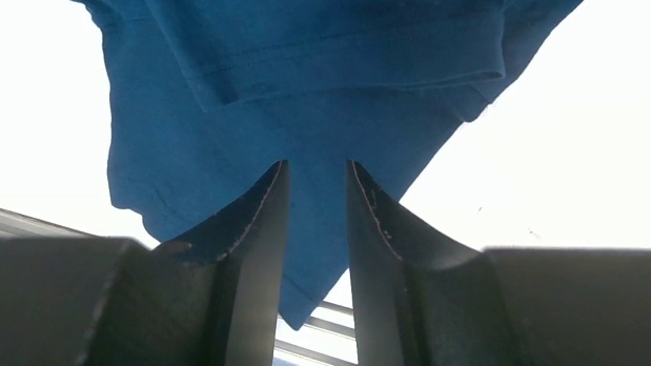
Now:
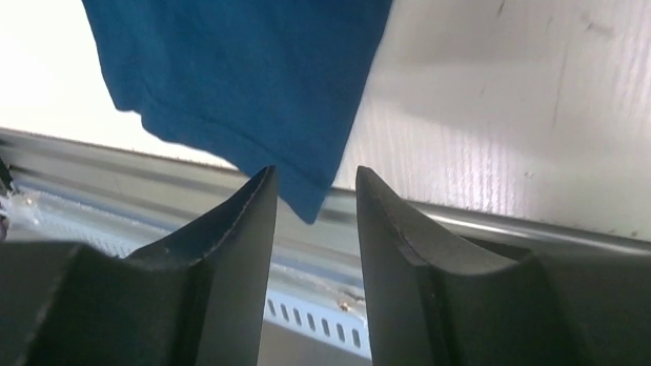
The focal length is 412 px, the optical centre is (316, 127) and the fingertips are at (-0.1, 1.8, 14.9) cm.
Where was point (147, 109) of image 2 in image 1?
[154, 214]
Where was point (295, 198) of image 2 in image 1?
[286, 307]
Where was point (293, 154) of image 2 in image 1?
[293, 272]
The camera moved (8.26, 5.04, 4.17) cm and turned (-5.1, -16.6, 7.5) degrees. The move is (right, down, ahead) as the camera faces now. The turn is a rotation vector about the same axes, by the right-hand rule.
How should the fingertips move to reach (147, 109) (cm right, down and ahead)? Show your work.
In image 1: (154, 214)
Lens distortion: small
Corrected for the turn = (154, 214) rotated by (5.1, 16.6, -7.5) degrees = (291, 183)
Disparity in x = 291 − 147 = 144 px
Pixels from centre = 291 − 316 = -25 px
Depth = (focal length × move right − pixels from centre × move ahead) / disparity = (412 × 8.26 − (-25) × 4.17) / 144 = (3403.12 − (-104.25)) / 144 = 3507.37 / 144 = 24.4 cm
Right of the camera = (x − centre x) × depth / focal length = (147 − 316) × 24.4 / 412 = -10.0 cm
Down from the camera = (y − centre y) × depth / focal length = (109 − 127) × 24.4 / 412 = -1.1 cm
From the fingertips = (right, down, depth) − fingertips = (-10.0, -1.1, 24.4) − (-0.1, 1.8, 14.9) = (-9.9, -2.9, 9.5) cm
Between the fingers? no
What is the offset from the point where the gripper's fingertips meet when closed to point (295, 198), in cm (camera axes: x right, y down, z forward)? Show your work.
In image 1: (286, 307)
Lens distortion: small
Corrected for the turn = (286, 307) rotated by (5.1, 16.6, -7.5) degrees = (427, 264)
Disparity in x = 427 − 295 = 132 px
Pixels from centre = 427 − 316 = 111 px
Depth = (focal length × move right − pixels from centre × move ahead) / disparity = (412 × 8.26 − 111 × 4.17) / 132 = (3403.12 − 462.87) / 132 = 2940.25 / 132 = 22.3 cm
Right of the camera = (x − centre x) × depth / focal length = (295 − 316) × 22.3 / 412 = -1.1 cm
Down from the camera = (y − centre y) × depth / focal length = (198 − 127) × 22.3 / 412 = 3.8 cm
From the fingertips = (right, down, depth) − fingertips = (-1.1, 3.8, 22.3) − (-0.1, 1.8, 14.9) = (-1.0, 2.0, 7.4) cm
Between the fingers? no
